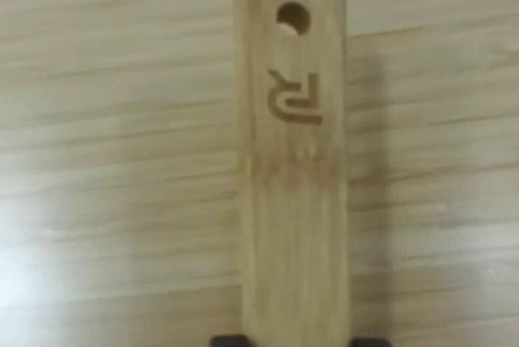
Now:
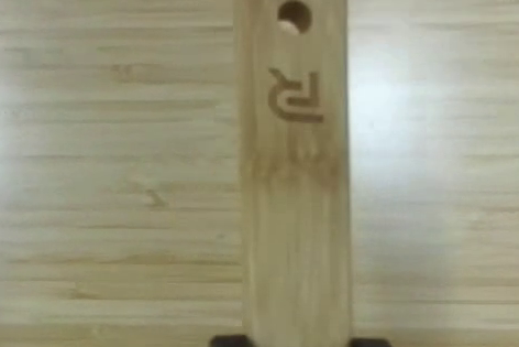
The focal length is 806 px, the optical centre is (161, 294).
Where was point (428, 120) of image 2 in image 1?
out of view
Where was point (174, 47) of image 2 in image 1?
out of view
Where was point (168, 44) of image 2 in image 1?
out of view
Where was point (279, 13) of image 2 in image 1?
moved
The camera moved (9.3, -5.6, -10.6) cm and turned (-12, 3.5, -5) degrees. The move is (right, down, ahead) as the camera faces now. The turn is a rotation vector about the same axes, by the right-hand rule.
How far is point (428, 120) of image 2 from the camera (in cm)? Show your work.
Match in image 1: out of view, so can't triangulate
Estimated depth ≈ 29.8 cm
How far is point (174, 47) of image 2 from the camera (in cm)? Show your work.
Match in image 1: out of view, so can't triangulate
Estimated depth ≈ 30.2 cm
